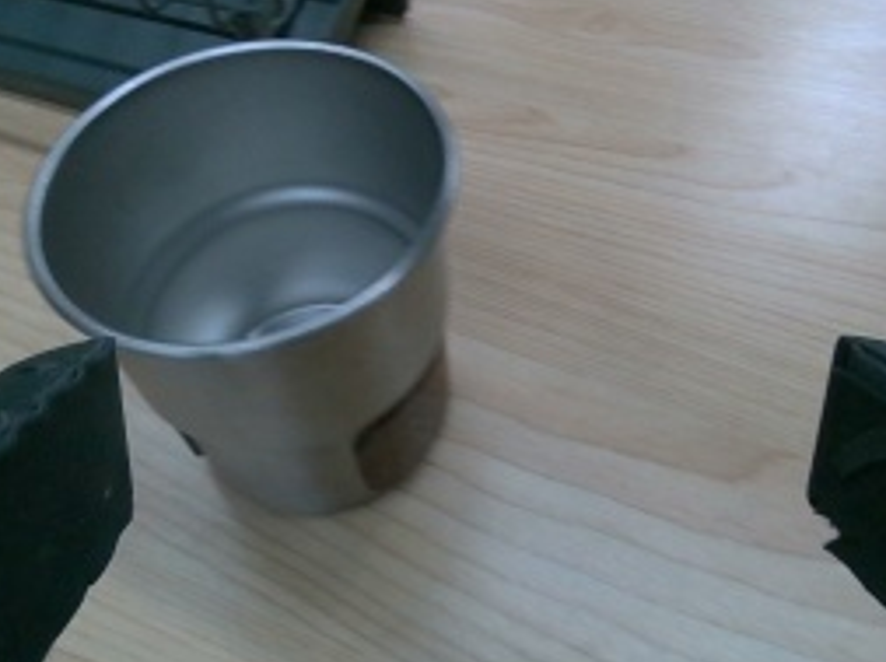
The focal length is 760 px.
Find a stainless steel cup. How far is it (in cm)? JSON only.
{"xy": [243, 190], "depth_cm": 18.1}
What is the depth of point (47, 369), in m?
0.078
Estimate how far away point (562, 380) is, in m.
0.202
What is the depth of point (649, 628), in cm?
16.5
